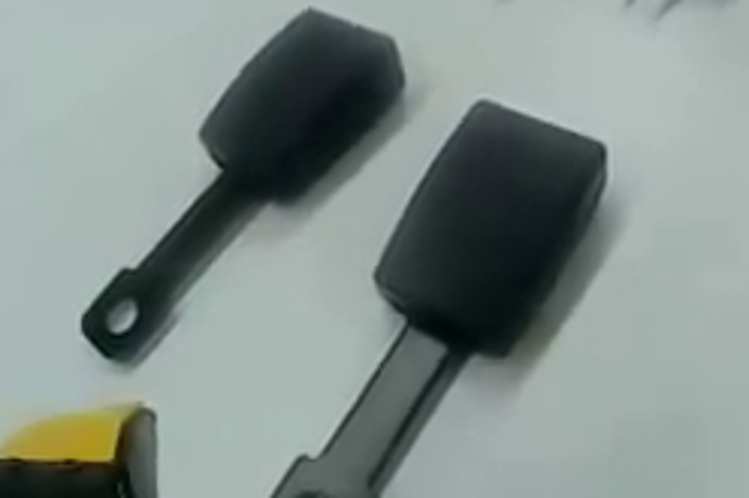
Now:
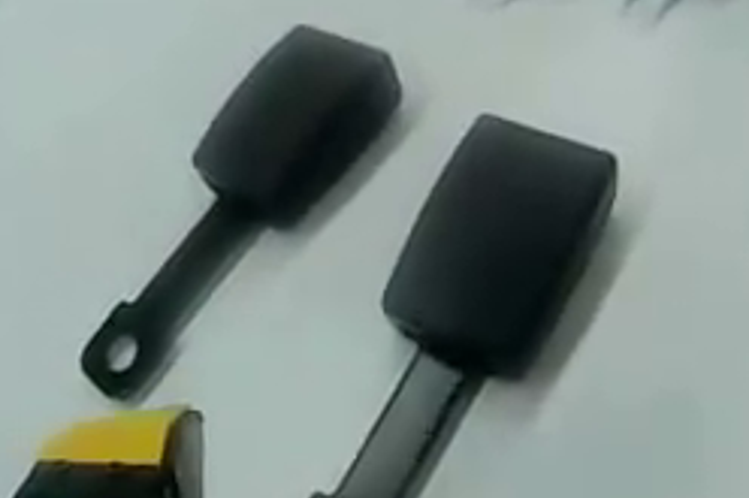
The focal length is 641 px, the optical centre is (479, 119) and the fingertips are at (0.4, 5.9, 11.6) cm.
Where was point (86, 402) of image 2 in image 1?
[84, 363]
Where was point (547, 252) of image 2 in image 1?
[536, 234]
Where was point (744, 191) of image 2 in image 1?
[733, 186]
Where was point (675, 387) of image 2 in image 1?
[660, 370]
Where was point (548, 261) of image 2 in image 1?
[536, 243]
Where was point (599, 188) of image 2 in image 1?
[589, 175]
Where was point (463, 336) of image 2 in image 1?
[451, 312]
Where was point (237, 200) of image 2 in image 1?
[240, 174]
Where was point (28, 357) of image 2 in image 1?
[30, 321]
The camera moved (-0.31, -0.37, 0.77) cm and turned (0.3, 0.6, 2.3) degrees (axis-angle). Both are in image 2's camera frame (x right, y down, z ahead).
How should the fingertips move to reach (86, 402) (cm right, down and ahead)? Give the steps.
In image 1: (84, 363)
Lens distortion: too large to triangulate
Estimated depth ≈ 16.7 cm
Right of the camera ≈ -13.0 cm
Down from the camera ≈ 9.4 cm
Offset = (right, down, depth) − fingertips = (-13.0, 9.4, 16.7) − (0.4, 5.9, 11.6) = (-13.4, 3.5, 5.1) cm
Between the fingers? no
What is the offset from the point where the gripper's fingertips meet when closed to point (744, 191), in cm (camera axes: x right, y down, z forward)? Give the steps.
In image 1: (733, 186)
Lens distortion: too large to triangulate
Estimated depth ≈ 21.4 cm
Right of the camera ≈ 9.4 cm
Down from the camera ≈ 2.6 cm
Offset = (right, down, depth) − fingertips = (9.4, 2.6, 21.4) − (0.4, 5.9, 11.6) = (9.0, -3.3, 9.8) cm
Between the fingers? no
